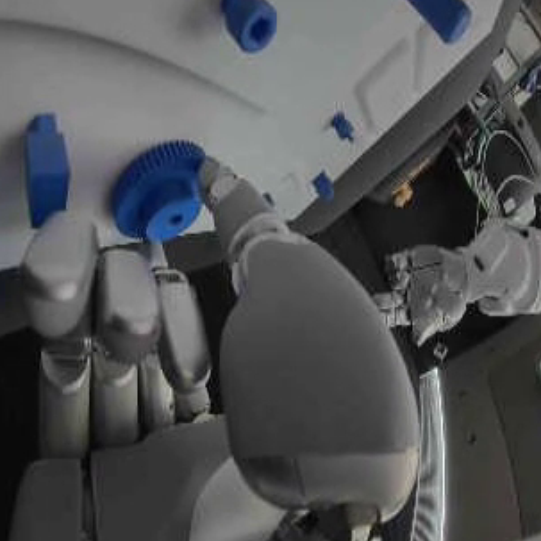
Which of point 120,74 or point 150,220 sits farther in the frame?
point 150,220

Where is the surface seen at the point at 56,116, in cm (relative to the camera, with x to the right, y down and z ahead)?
(-7.0, -4.5, 5.4)

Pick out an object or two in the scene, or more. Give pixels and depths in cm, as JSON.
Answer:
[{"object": "gear", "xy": [163, 193], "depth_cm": 10.8}]

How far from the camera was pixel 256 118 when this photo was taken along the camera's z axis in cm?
13.1

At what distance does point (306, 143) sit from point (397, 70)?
0.093 metres

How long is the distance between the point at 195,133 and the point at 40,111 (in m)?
0.074

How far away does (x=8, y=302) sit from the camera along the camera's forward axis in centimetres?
10.1

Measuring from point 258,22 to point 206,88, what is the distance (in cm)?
4.4

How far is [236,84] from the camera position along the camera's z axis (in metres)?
0.088

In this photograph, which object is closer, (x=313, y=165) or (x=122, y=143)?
(x=122, y=143)

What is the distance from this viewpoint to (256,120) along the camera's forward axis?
13.3 centimetres

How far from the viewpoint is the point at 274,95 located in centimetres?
11.1

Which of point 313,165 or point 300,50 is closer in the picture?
point 300,50

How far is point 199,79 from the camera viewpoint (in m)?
0.086

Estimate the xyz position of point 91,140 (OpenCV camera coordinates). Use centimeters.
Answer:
(-6.8, -4.4, 7.3)

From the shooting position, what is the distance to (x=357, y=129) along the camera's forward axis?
23.5 cm

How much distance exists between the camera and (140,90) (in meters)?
0.072

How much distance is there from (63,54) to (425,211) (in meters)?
3.120
